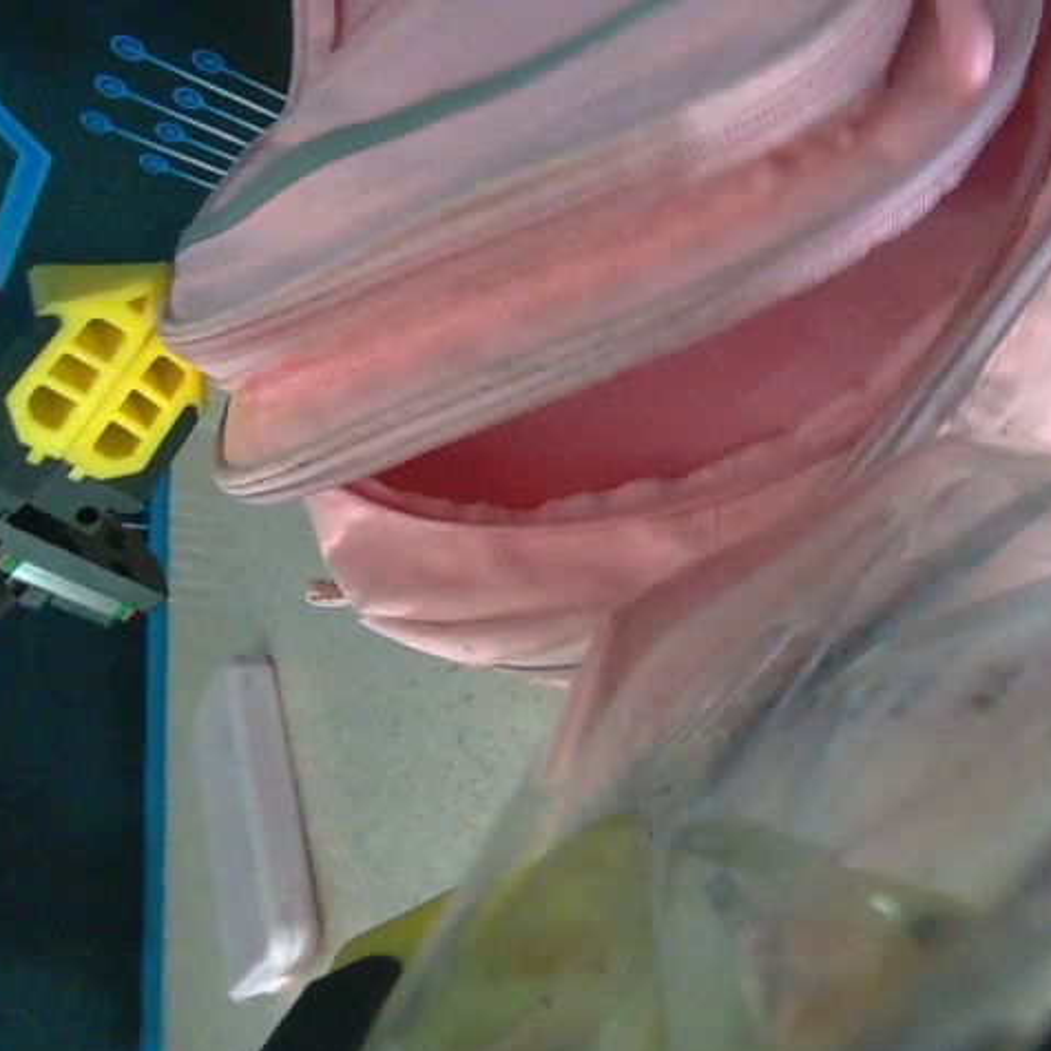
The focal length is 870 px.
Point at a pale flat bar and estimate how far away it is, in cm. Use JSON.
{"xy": [257, 817], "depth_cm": 51.1}
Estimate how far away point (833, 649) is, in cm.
20.8
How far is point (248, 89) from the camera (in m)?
0.546
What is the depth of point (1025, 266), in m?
0.176
